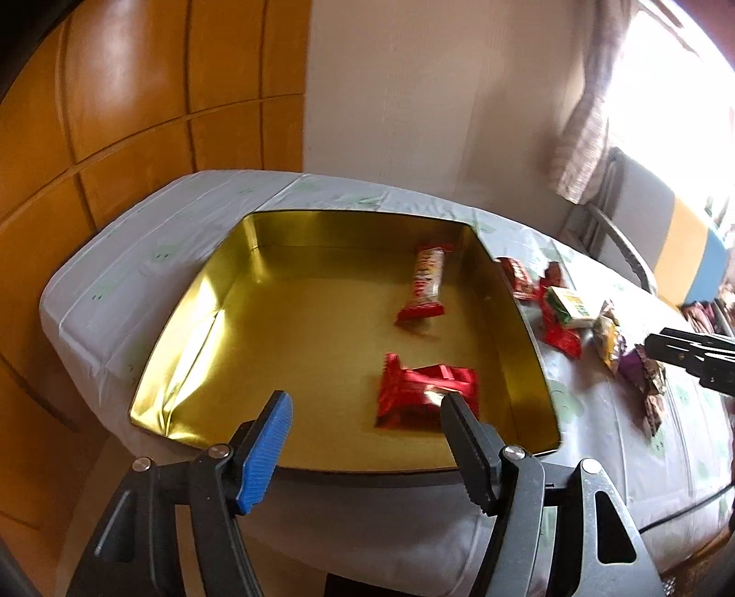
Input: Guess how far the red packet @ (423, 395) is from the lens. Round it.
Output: Approx. 19 centimetres
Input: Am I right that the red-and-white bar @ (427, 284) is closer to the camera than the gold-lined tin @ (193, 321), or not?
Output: No
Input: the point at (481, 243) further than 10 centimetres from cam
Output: Yes
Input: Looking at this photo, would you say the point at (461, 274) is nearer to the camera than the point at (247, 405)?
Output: No
